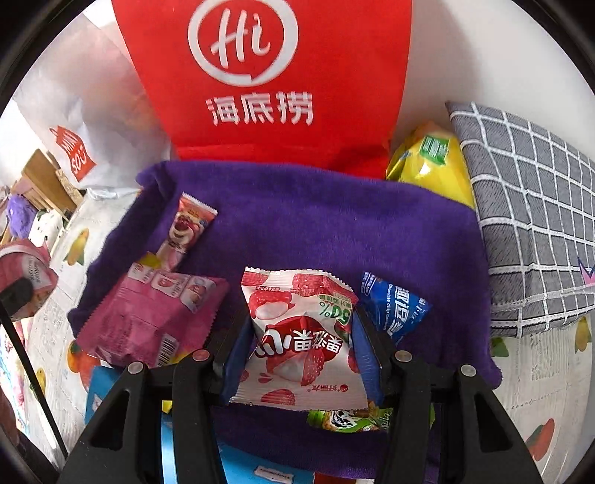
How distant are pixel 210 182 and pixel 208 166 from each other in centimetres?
1.7

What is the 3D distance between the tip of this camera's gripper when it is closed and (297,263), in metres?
0.058

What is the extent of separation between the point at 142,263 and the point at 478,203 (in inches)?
10.87

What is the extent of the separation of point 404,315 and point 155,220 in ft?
0.818

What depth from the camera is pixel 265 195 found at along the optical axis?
0.678ft

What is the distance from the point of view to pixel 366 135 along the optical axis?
15.8cm

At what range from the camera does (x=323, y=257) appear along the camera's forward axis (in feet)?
0.589

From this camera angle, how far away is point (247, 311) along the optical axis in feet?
0.353

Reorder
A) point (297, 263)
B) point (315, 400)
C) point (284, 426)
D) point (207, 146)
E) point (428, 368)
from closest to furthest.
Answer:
1. point (428, 368)
2. point (315, 400)
3. point (284, 426)
4. point (297, 263)
5. point (207, 146)

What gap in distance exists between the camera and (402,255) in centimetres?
16.9

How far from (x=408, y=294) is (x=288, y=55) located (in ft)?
0.584

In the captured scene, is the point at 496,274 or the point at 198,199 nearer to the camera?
the point at 496,274

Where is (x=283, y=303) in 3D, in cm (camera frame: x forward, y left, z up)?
(10.8, 0.9, -2.4)

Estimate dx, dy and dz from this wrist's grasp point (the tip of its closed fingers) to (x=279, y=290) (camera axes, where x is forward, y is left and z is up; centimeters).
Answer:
(-1.5, 1.3, 1.7)

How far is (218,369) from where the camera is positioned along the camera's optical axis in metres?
0.070

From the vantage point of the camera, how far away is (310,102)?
14.1 centimetres

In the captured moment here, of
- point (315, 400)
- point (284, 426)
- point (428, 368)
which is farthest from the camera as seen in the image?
point (284, 426)

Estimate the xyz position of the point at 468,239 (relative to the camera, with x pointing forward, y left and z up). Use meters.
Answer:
(0.147, -0.131, 0.011)

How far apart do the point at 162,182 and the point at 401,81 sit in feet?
0.819

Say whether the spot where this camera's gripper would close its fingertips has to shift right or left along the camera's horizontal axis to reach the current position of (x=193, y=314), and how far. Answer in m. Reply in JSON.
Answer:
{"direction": "left", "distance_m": 0.070}

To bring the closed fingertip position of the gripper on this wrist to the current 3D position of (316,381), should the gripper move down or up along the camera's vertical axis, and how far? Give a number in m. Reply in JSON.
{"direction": "down", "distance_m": 0.023}

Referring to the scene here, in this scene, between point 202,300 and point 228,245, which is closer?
point 202,300

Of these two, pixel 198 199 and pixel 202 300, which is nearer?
pixel 202 300

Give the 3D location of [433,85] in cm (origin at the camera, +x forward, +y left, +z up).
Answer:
(17.3, -14.5, 18.6)

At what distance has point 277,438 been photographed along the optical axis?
0.375ft

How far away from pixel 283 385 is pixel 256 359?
1.8 centimetres

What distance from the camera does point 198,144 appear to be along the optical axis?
200mm
